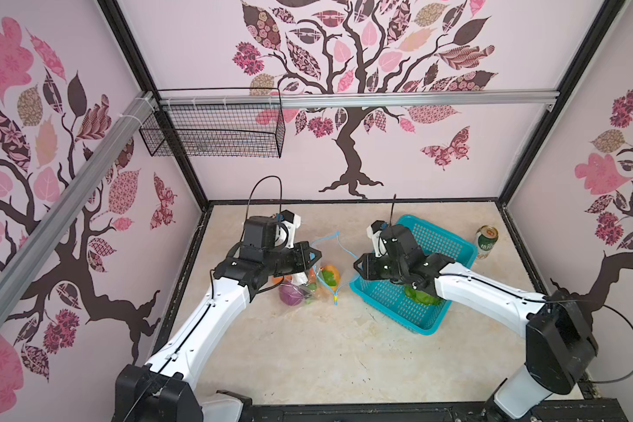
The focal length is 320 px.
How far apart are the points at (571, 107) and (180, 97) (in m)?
1.15
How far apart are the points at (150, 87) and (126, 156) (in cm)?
21.3
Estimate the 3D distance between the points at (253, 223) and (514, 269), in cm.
87.0
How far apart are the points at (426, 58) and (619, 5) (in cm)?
44.6
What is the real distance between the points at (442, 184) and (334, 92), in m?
0.55
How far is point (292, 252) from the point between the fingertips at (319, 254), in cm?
11.2
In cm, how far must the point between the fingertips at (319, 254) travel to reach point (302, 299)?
21.1
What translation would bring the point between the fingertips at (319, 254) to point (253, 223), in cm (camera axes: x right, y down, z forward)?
-11.3, -7.3, -19.4
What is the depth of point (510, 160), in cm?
115.7
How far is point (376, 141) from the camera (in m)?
1.09
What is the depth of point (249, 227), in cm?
61.1
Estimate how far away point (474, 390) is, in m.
0.81
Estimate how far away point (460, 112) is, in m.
1.01
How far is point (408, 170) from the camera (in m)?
1.20
